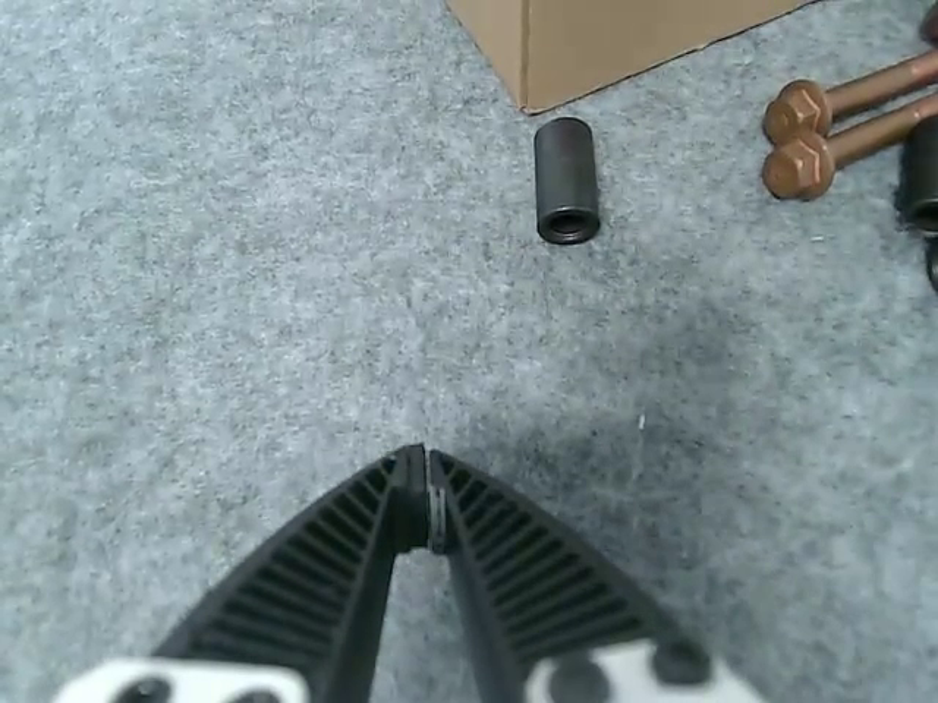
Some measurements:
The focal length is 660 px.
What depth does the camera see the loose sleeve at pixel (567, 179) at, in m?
0.191 meters
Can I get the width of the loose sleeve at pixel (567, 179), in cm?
1.8 centimeters
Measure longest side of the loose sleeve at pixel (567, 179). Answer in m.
0.038 meters
